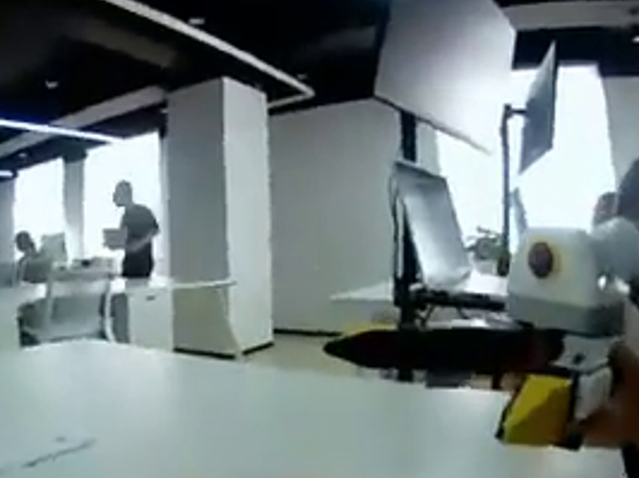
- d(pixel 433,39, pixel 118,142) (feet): 18
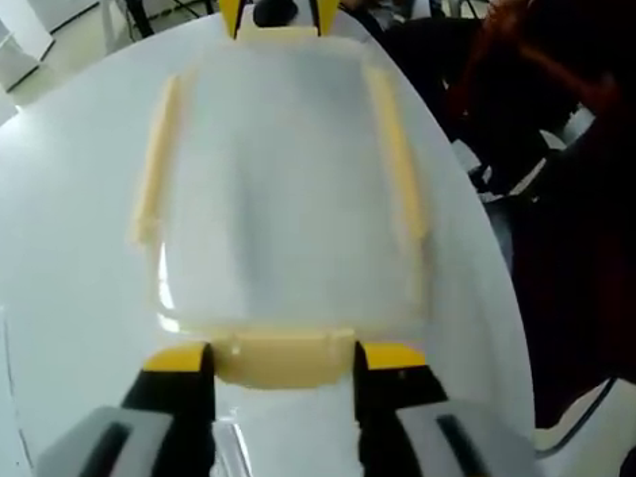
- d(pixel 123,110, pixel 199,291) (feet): 1
